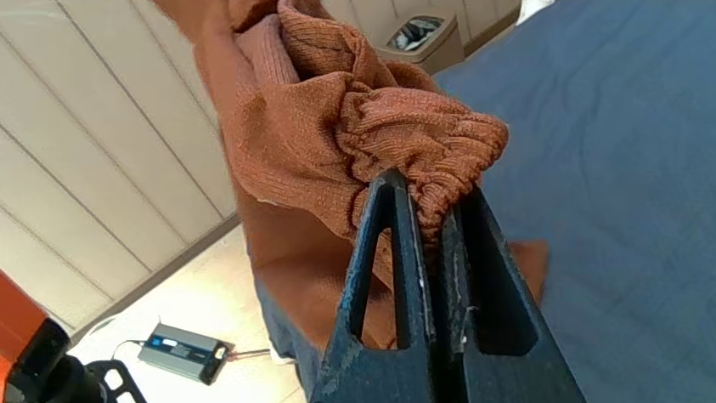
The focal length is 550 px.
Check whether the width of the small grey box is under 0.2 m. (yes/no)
Yes.
